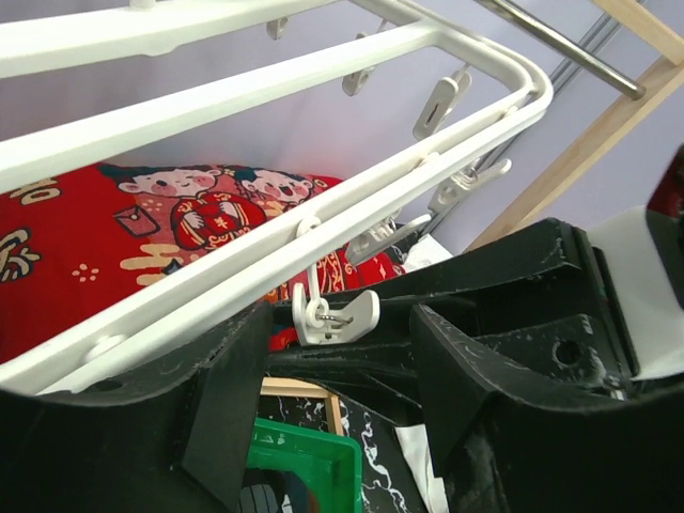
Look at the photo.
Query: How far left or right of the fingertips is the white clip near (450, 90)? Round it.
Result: For the white clip near (450, 90): 6 centimetres to the right.
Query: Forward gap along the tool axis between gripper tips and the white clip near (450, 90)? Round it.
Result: It's 16 centimetres.
